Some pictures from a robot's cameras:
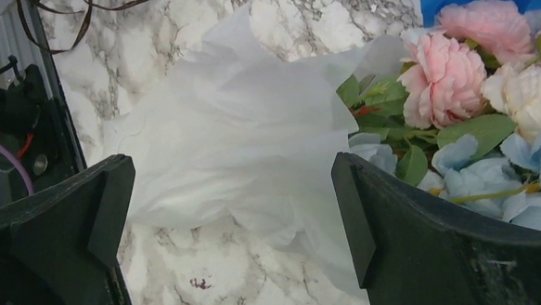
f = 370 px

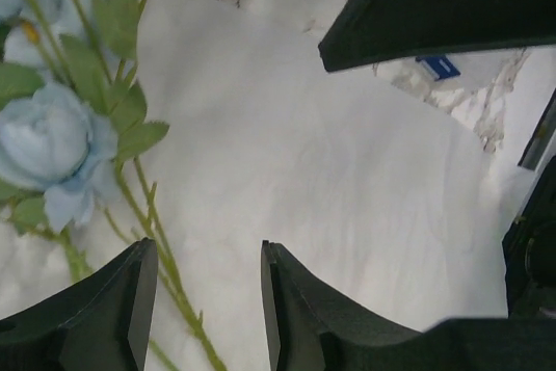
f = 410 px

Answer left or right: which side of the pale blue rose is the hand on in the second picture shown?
right
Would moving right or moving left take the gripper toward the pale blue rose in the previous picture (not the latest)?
right
